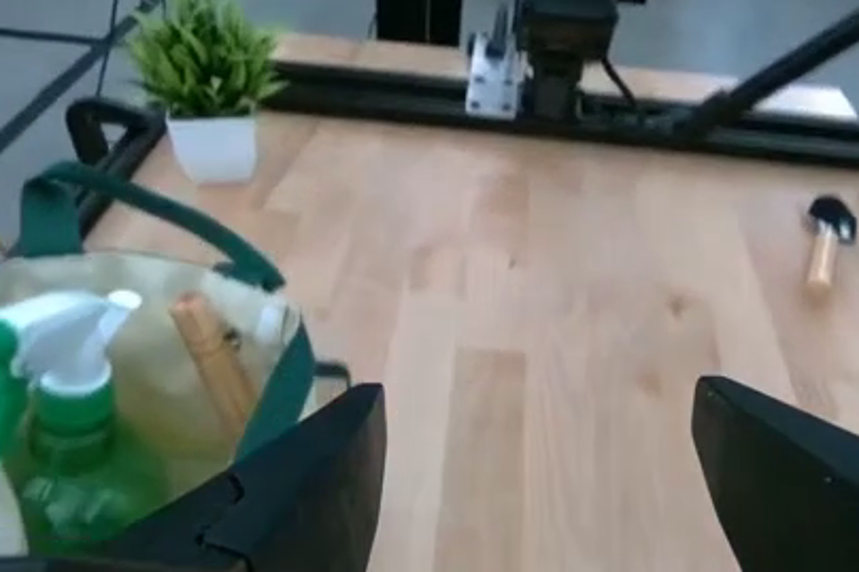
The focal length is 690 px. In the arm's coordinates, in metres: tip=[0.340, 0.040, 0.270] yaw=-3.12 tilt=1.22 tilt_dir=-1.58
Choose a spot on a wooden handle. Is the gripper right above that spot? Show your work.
Wooden handle: at (211, 366)
Going straight down, the gripper lands: below the image
Error right in the image ≈ -0.116 m
Error up in the image ≈ 0.140 m
Image right, in the arm's axes = (cos(yaw), sin(yaw)) = (cos(-3.12), sin(-3.12)) = (-1.000, -0.022)
Image up, in the arm's axes = (-sin(yaw), cos(yaw)) = (0.022, -1.000)
Move = error right × image right + error up × image up = -0.116 × (-1.000, -0.022) + 0.140 × (0.022, -1.000) = (0.119, -0.137) m
Goal = tip + move = (0.340, 0.040) + (0.119, -0.137) = (0.459, -0.097) m
Length of the move = √(0.119² + (-0.137)²) = 0.181 m
Lined up (within 0.02 m)? 0.181 ≥ 0.02, so no
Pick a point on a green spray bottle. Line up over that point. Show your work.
Green spray bottle: at (54, 415)
Going straight down, the gripper lands: below the image
Error right in the image ≈ -0.172 m
Error up in the image ≈ 0.110 m
Image right, in the arm's axes = (cos(yaw), sin(yaw)) = (cos(-3.12), sin(-3.12)) = (-1.000, -0.022)
Image up, in the arm's axes = (-sin(yaw), cos(yaw)) = (0.022, -1.000)
Move = error right × image right + error up × image up = -0.172 × (-1.000, -0.022) + 0.110 × (0.022, -1.000) = (0.174, -0.106) m
Goal = tip + move = (0.340, 0.040) + (0.174, -0.106) = (0.514, -0.066) m
Length of the move = √(0.174² + (-0.106)²) = 0.204 m
Lined up before moving (within 0.02 m)? 0.204 ≥ 0.02, so no
